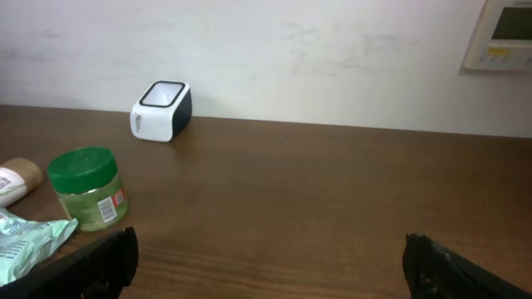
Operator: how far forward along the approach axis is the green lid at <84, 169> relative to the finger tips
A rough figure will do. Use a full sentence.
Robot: The along-axis distance from the fingertips to the green lid at <84, 169> works out to 18 cm.
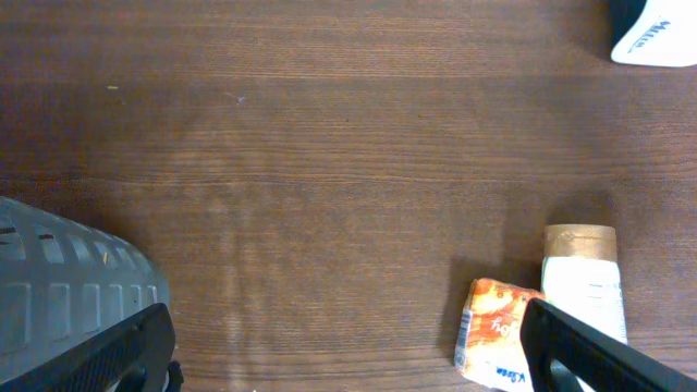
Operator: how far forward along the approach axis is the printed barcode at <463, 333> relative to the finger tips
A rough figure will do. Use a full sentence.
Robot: The along-axis distance from the fingertips to the printed barcode at <463, 333> works out to 13 cm.
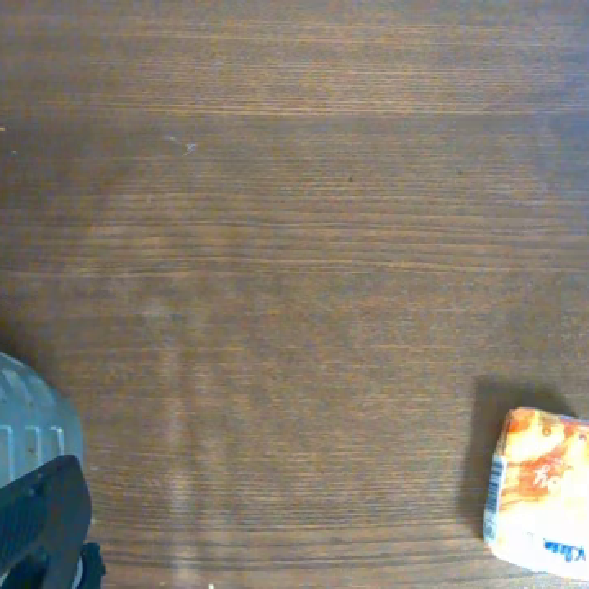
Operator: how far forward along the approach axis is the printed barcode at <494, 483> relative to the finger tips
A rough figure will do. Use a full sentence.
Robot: The along-axis distance from the fingertips to the printed barcode at <494, 483> works out to 13 cm.
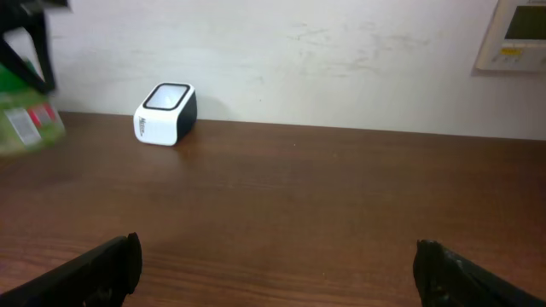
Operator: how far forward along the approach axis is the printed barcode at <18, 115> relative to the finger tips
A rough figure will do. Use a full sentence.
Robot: The along-axis distance from the fingertips to the printed barcode at <18, 115> works out to 17 cm.
